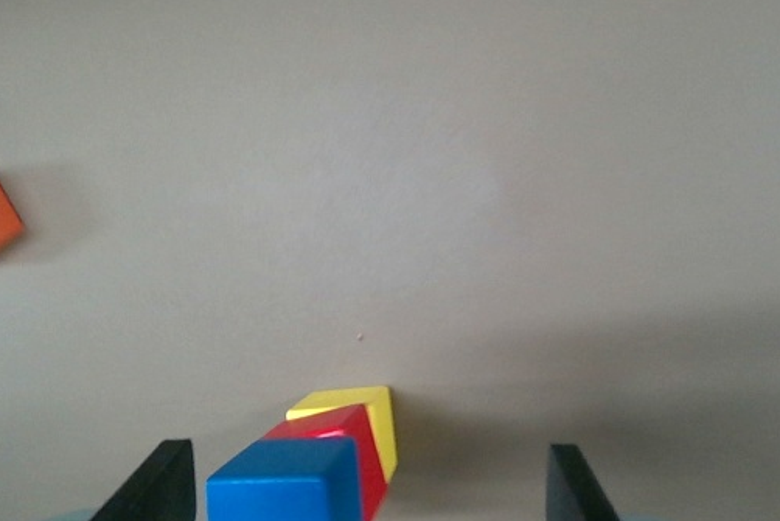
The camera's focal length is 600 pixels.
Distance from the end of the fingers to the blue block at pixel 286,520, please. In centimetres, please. 7.1 cm.
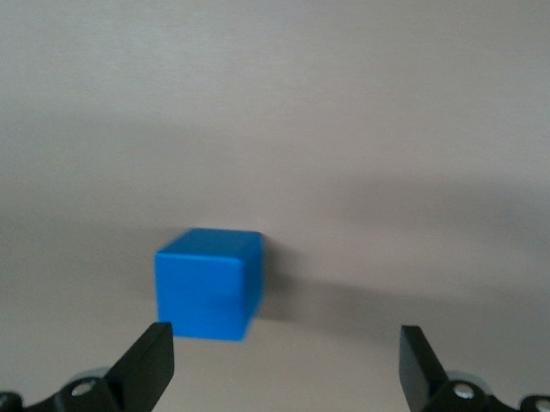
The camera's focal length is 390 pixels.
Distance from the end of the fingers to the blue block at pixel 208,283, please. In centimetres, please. 6.6 cm.
